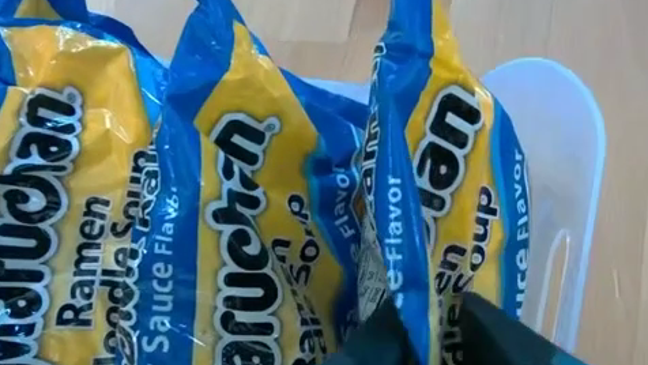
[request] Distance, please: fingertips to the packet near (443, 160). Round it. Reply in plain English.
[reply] Distance from the claw tips to the packet near (443, 160) is estimated at 4cm.
